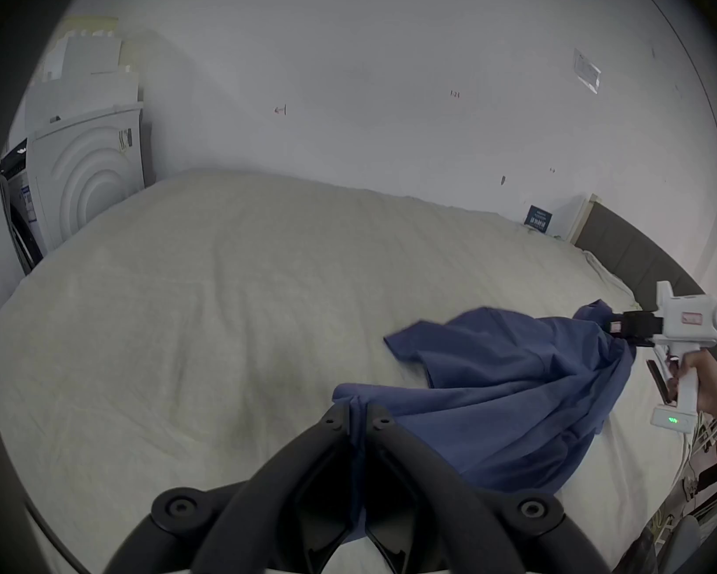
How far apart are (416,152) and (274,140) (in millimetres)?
556

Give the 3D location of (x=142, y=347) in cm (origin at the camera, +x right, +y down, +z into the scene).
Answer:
(-25.3, 6.8, 21.3)

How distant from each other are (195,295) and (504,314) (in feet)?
1.449

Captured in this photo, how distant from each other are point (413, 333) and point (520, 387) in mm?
153

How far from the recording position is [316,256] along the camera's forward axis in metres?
0.426

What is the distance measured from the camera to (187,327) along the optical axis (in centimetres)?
25.2

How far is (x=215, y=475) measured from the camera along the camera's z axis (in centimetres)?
14.4

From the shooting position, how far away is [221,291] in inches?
12.23

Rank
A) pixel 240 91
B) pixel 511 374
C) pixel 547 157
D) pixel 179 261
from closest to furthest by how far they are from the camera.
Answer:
pixel 511 374 → pixel 179 261 → pixel 240 91 → pixel 547 157

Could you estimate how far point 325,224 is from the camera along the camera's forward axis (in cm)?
53.9

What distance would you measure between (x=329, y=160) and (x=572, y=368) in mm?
968

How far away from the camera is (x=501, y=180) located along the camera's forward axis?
3.086ft

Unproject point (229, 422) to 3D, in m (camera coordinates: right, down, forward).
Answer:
(-0.119, 0.123, 0.186)

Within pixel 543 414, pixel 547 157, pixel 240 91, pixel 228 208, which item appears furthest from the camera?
pixel 547 157

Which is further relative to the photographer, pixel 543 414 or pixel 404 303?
pixel 404 303

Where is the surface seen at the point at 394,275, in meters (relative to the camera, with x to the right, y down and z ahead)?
(0.061, -0.019, 0.423)

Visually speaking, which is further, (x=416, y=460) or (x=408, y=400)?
(x=408, y=400)

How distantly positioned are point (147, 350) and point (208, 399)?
0.347 feet

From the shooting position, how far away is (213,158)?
827 millimetres

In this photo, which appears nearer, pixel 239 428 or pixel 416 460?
pixel 416 460

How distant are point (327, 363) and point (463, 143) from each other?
1006 millimetres

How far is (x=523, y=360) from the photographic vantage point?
26.1cm

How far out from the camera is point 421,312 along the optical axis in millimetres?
358
